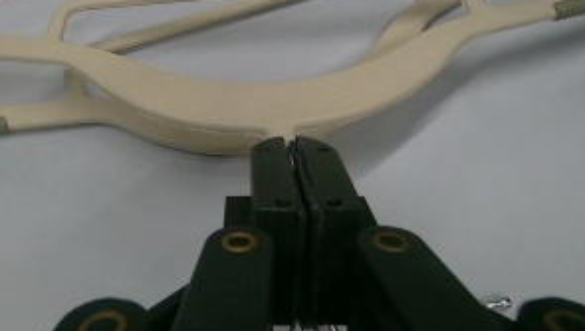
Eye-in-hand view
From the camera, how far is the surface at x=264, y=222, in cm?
7.8 cm or so.
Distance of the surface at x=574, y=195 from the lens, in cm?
Roughly 15.1 cm from the viewpoint.
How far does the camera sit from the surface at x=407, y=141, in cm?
15.6 cm or so.
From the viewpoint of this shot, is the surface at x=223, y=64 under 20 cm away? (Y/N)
Y
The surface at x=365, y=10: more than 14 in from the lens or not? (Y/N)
N
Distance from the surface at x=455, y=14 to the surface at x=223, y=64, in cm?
Around 9.7 cm, point to point.
